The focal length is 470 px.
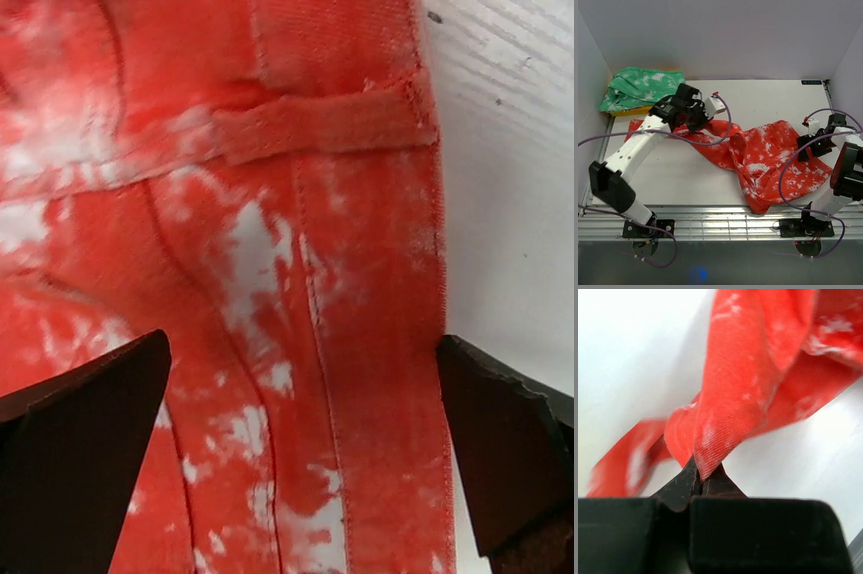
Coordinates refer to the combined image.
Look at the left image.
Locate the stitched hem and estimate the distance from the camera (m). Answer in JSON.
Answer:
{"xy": [358, 299], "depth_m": 0.149}

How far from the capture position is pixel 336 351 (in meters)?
0.16

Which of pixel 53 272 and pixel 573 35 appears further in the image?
pixel 53 272

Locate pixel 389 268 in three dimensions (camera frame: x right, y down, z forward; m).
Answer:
(0.032, -0.006, 0.144)

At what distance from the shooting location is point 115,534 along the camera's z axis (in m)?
0.12

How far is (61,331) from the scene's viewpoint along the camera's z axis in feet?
0.59

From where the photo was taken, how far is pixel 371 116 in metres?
0.13

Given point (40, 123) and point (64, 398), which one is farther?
point (40, 123)

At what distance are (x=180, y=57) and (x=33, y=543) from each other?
0.400ft

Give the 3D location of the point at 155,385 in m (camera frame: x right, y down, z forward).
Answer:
(-0.039, 0.030, 0.142)

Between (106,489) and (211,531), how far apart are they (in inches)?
4.17

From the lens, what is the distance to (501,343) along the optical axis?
155mm

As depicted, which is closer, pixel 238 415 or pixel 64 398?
pixel 64 398

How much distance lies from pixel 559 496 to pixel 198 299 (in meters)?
0.12

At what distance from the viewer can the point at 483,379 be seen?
0.349ft

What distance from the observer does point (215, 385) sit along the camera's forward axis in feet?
0.57

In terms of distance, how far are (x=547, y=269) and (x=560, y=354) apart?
33 millimetres

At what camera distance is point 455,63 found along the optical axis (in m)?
0.12
